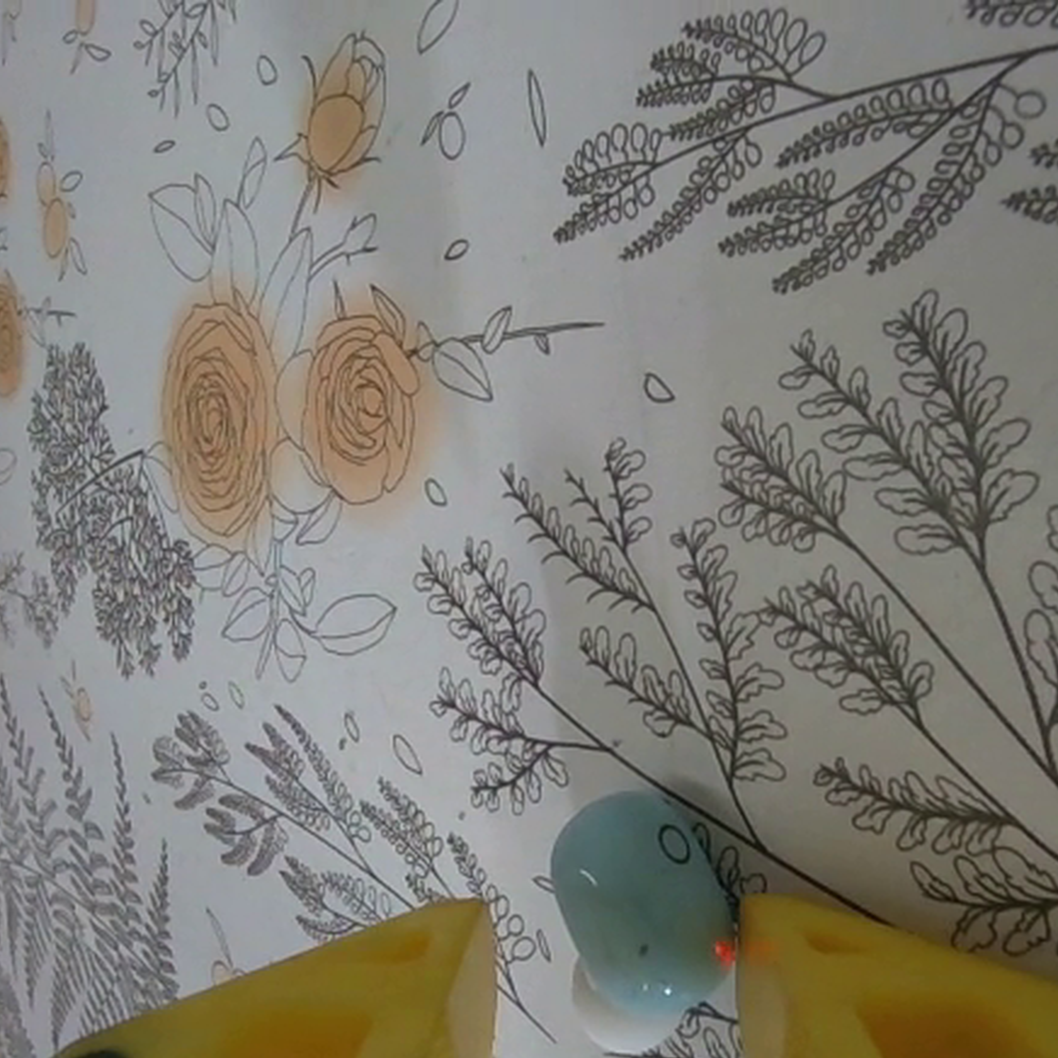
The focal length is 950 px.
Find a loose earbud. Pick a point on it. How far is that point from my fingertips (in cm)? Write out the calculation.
Where the fingertips would meet: pixel (618, 942), depth ≈ 9.3 cm
Loose earbud: pixel (644, 923), depth ≈ 9.2 cm
Forward = object depth - fingertip depth = 9.2 - 9.3 = -0.1 cm
Right of the fingertips ≈ 0.2 cm
Down from the fingertips ≈ -0.2 cm
Total distance = sqrt(forward^2 + right^2 + down^2) = sqrt((-0.1)^2 + 0.2^2 + (-0.2)^2) = 0.3 cm
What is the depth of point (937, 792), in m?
0.081
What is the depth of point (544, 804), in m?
0.114
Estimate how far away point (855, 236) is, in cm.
8.1
